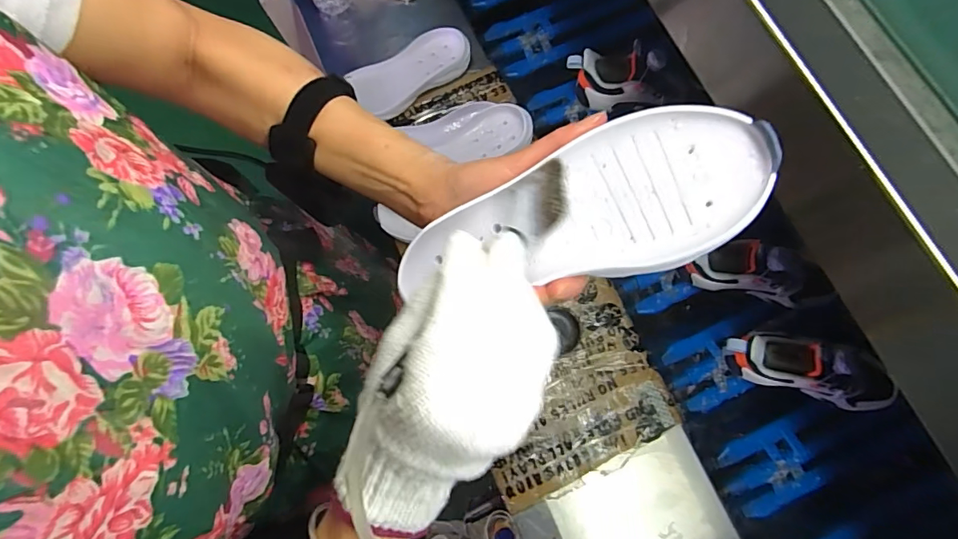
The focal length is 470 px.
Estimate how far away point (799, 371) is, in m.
0.544
